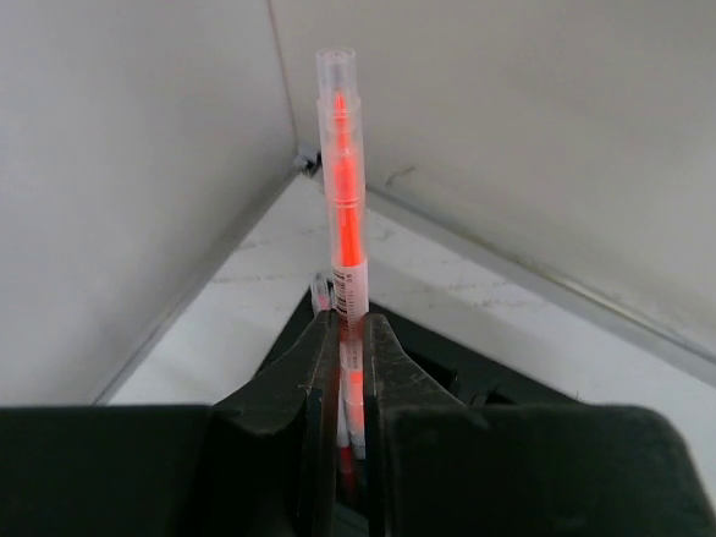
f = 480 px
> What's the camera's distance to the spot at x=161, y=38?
About 29.0 cm
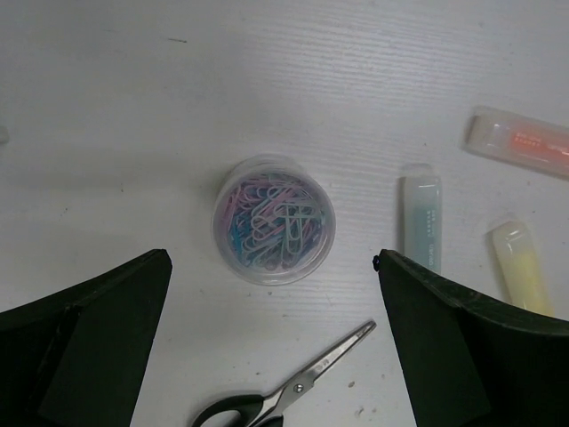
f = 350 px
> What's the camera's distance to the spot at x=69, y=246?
About 20.4 cm
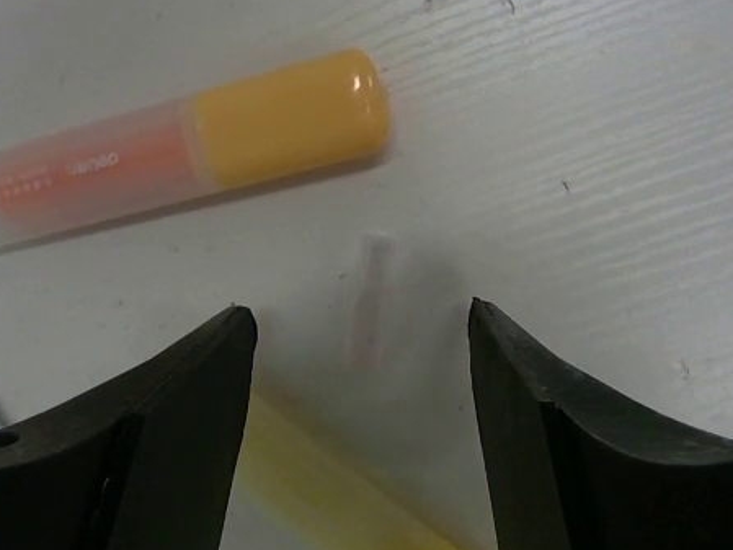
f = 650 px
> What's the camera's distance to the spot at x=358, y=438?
About 16.8 cm
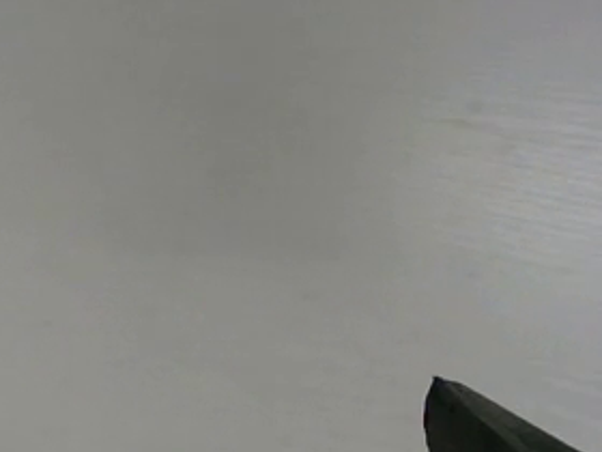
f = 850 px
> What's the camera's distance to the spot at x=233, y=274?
About 31.5 cm
